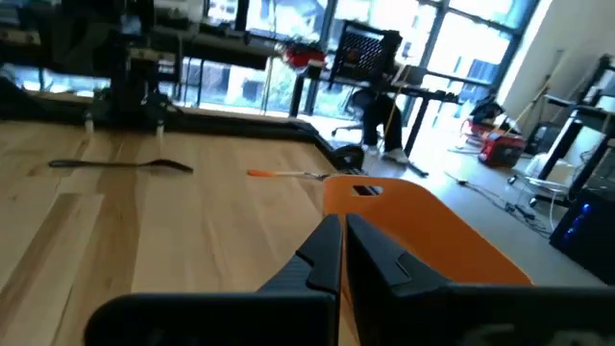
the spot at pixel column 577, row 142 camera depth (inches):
129.2
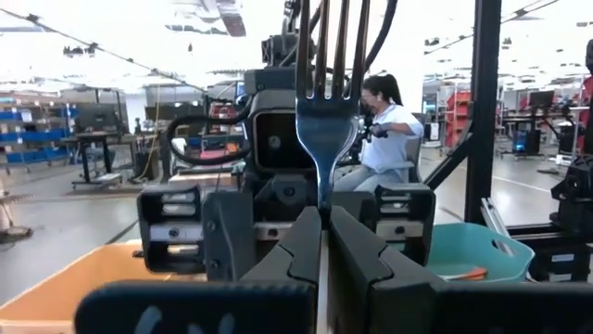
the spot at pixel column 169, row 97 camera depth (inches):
203.7
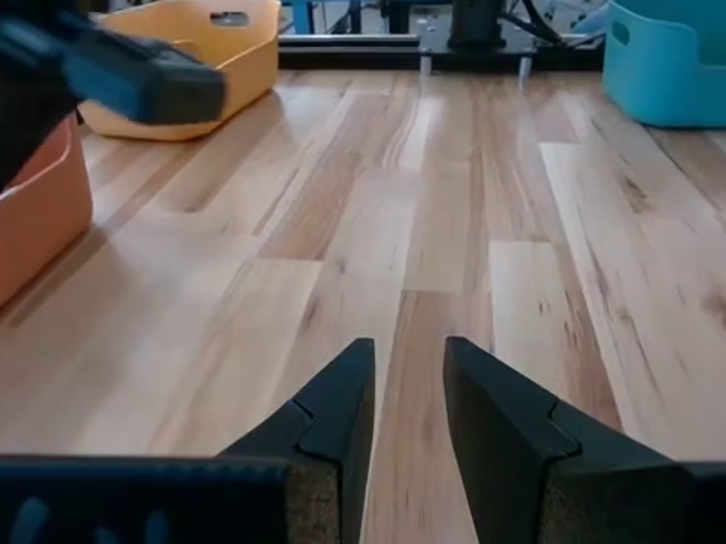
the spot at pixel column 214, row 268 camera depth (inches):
10.4
